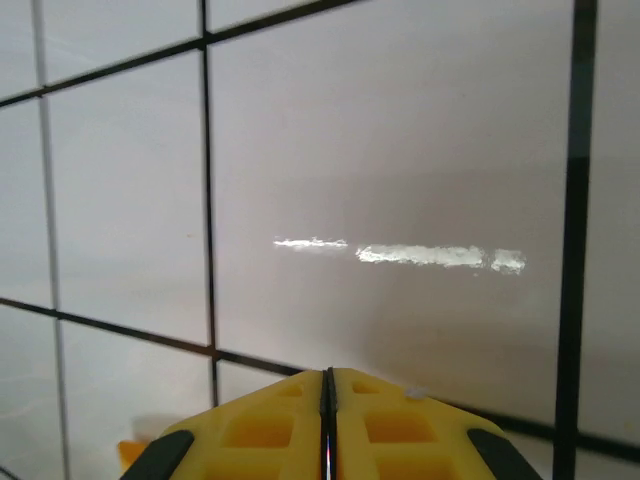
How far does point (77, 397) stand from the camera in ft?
0.581

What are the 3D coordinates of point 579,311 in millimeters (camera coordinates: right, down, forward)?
(52, 13, 78)

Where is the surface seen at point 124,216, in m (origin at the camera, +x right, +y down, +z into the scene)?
(-0.074, -0.011, 0.149)

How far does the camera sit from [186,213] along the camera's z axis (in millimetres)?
132

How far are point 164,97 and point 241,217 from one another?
52 mm

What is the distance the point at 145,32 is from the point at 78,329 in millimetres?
125

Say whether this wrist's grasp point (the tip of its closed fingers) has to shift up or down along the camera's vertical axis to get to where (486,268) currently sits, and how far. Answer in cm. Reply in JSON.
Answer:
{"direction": "up", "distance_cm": 2.9}

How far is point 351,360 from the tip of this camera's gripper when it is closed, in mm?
14

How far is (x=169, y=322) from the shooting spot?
5.54 inches

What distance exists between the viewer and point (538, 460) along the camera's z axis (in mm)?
84

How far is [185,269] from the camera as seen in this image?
0.134 m

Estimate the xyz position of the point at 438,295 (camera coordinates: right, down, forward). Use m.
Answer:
(0.028, 0.012, 0.092)

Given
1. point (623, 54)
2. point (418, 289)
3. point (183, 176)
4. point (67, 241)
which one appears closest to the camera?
point (623, 54)

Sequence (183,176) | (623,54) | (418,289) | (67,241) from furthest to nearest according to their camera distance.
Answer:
(67,241) → (183,176) → (418,289) → (623,54)

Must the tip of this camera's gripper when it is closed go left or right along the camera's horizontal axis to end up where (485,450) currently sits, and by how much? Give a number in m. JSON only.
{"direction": "right", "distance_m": 0.022}

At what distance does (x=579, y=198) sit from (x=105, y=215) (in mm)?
157

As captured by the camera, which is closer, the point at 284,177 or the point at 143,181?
the point at 284,177

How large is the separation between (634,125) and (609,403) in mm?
53

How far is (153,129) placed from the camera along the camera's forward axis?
0.137 m

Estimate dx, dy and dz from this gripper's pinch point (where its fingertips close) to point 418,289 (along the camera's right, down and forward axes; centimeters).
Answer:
(2.1, -2.4, 0.1)

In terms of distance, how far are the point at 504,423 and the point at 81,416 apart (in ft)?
0.584

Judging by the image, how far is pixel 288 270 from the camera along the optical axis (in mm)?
113

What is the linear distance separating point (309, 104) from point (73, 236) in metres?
0.126

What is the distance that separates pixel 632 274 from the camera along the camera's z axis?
7.3cm

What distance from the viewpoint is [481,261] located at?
0.284ft

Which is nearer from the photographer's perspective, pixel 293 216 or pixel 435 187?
pixel 435 187

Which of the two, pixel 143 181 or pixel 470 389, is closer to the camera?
pixel 470 389
